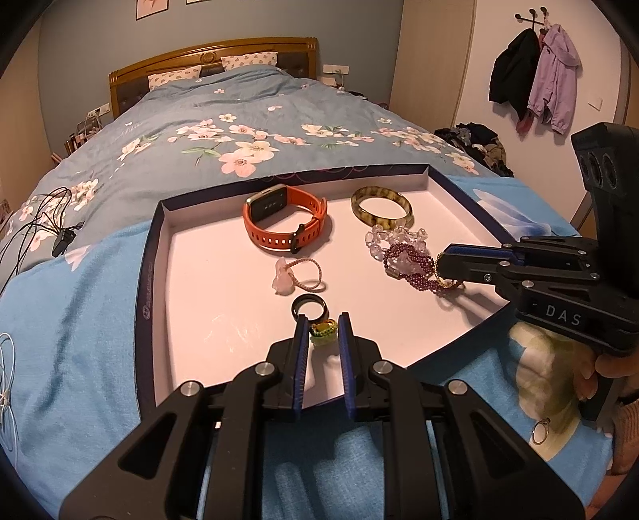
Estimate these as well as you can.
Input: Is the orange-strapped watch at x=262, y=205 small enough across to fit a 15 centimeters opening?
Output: Yes.
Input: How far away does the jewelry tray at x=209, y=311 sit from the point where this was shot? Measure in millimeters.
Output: It's 147 millimeters away.
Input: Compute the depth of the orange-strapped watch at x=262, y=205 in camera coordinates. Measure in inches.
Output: It's roughly 7.9 inches from the lens.
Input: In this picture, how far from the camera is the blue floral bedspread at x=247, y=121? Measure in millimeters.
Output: 673 millimeters from the camera.
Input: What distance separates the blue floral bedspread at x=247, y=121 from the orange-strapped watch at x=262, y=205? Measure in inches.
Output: It's about 25.2 inches.
